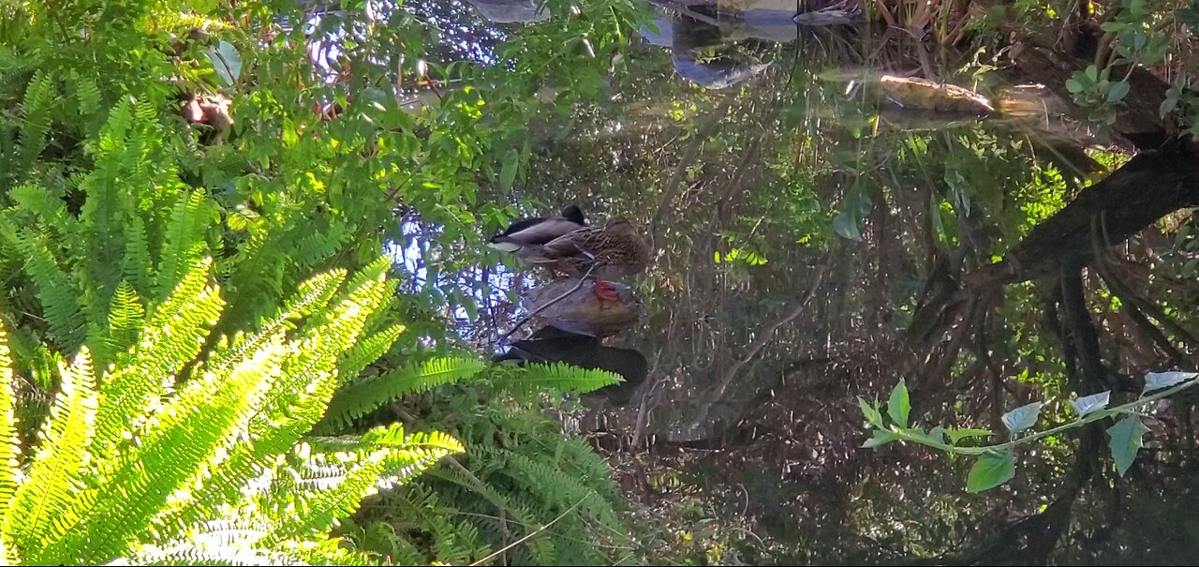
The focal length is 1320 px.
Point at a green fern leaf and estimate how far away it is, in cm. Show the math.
Position in the image: (394, 389)
Edges: (318, 426), (481, 361)
Size in the image = sqrt((481 - 318)^2 + (426 - 361)^2) = 175 px
Actual size ≈ 35.0 cm
Distance = focal length * actual size / size in the image = 1320 * 35.0 / 175 = 264.0 cm
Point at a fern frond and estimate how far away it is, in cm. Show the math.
Position in the image: (158, 355)
Edges: (96, 451), (211, 261)
Size in the image = sqrt((211 - 96)^2 + (451 - 261)^2) = 222 px
Actual size ≈ 39.1 cm
Distance = focal length * actual size / size in the image = 1320 * 39.1 / 222 = 232.5 cm
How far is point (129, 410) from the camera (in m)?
2.254
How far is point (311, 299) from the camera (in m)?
2.578
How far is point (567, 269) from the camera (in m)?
3.415
